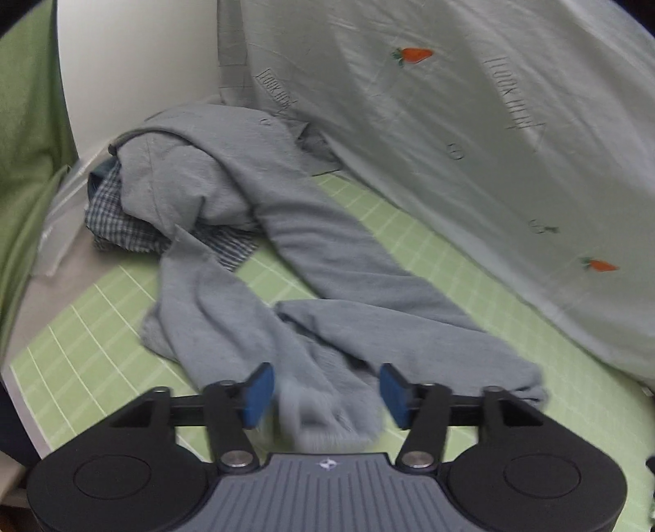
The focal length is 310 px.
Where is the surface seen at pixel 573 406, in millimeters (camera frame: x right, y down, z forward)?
(471, 236, 429)

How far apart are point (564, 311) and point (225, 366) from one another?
1.763 ft

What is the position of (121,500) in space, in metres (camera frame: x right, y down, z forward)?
(-0.040, 0.040, 0.036)

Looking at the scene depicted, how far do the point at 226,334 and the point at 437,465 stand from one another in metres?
0.280

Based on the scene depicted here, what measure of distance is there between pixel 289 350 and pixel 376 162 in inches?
15.29

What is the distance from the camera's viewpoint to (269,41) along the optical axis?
0.477 meters

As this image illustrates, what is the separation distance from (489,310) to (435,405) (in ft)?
1.512

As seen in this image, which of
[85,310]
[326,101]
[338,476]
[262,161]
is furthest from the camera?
[326,101]

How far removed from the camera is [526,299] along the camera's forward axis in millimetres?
470

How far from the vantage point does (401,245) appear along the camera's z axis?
500 mm

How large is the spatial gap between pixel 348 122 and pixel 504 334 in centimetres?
47.7

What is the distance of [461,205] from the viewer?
46.1 centimetres

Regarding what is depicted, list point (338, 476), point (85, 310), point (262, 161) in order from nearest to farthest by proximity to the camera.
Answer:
point (338, 476), point (85, 310), point (262, 161)

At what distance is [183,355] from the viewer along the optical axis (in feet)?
0.929

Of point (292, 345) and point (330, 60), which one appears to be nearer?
point (292, 345)

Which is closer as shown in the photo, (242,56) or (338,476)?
(338,476)

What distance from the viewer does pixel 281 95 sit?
1.820 ft

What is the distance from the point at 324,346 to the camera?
1.096ft

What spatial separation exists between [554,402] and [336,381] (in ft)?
1.443

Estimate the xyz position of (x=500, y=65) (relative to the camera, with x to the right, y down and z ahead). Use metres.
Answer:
(0.223, -0.294, 0.282)

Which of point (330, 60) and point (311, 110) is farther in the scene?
point (311, 110)

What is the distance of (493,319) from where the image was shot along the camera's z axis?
1.555ft

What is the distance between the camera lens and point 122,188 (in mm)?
314
